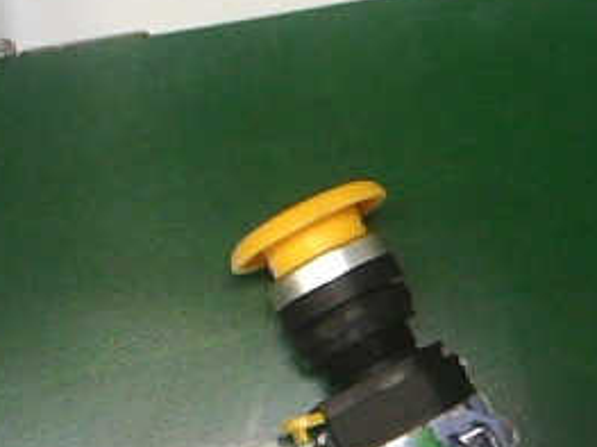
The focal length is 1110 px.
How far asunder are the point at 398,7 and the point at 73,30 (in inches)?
4.45

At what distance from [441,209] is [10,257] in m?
0.102

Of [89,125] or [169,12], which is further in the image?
[169,12]

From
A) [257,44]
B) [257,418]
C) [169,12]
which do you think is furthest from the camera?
[169,12]

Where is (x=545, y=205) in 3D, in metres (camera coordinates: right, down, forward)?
(0.061, -0.004, 0.273)

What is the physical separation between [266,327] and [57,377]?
0.155 feet

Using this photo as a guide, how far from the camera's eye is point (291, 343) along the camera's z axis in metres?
0.263

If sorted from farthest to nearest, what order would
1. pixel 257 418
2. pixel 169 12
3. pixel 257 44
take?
1. pixel 169 12
2. pixel 257 44
3. pixel 257 418

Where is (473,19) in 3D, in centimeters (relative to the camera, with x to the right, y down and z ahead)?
(4.5, -5.3, 28.3)

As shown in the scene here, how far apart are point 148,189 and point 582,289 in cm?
10.7

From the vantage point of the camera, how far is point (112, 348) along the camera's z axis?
26.3cm

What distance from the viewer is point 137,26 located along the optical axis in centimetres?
34.6

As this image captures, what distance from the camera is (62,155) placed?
0.273 m

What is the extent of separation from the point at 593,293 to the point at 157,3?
164 millimetres

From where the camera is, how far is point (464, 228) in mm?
271

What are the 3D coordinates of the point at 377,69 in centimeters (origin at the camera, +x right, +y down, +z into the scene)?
(2.0, -3.9, 28.0)

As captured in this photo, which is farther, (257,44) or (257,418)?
(257,44)

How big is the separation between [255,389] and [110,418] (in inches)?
1.27

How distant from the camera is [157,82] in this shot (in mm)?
277

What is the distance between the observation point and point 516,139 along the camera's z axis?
0.908ft

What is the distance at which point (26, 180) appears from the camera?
0.271 metres

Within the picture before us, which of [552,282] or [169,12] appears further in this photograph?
[169,12]

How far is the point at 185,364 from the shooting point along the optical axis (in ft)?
0.860
